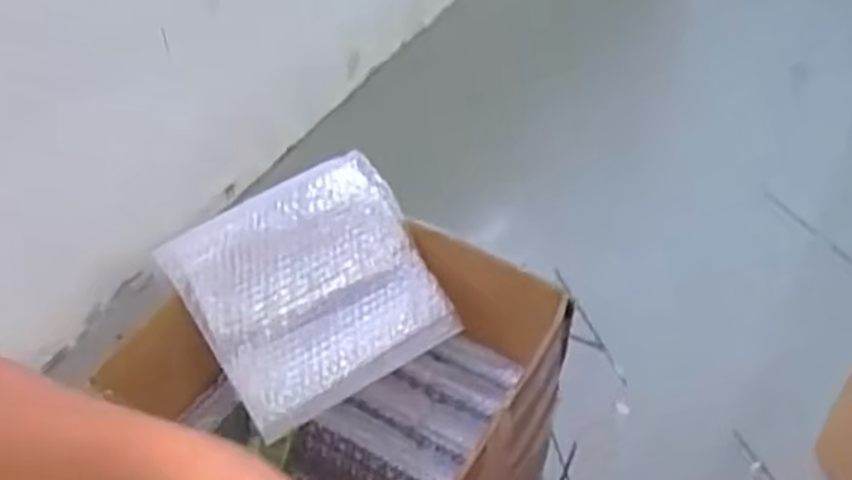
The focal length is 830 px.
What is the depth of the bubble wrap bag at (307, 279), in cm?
99.7
